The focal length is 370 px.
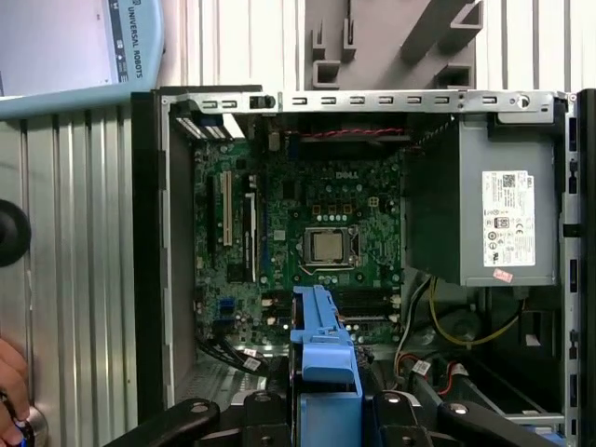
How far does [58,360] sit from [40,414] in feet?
0.233

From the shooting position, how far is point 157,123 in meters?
0.282

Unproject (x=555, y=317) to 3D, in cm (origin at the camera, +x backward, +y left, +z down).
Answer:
(-29.6, -20.9, 7.3)

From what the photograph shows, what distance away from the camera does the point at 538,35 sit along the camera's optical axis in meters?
0.451

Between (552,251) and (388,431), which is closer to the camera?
(388,431)

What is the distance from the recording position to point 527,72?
451mm

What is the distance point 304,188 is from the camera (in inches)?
17.19

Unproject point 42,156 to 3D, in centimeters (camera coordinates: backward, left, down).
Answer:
(-45.2, 31.7, -8.8)

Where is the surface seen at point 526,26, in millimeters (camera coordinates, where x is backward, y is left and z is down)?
(-450, -283, -249)

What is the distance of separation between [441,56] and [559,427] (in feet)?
1.318

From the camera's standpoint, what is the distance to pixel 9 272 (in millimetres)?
453

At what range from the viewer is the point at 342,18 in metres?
0.441

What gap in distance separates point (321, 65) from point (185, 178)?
19.4 cm

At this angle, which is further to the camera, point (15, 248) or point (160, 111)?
point (15, 248)

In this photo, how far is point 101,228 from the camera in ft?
1.489

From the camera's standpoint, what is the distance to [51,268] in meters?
0.454

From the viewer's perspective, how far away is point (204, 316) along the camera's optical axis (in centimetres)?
43.5

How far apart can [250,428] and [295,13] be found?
472mm

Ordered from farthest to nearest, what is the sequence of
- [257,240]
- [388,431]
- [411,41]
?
1. [411,41]
2. [257,240]
3. [388,431]

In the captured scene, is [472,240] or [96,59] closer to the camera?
[472,240]

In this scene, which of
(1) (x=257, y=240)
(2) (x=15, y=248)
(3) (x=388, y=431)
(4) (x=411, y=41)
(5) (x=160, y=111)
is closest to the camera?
(3) (x=388, y=431)

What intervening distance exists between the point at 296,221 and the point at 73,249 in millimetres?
281

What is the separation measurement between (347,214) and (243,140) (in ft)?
0.496
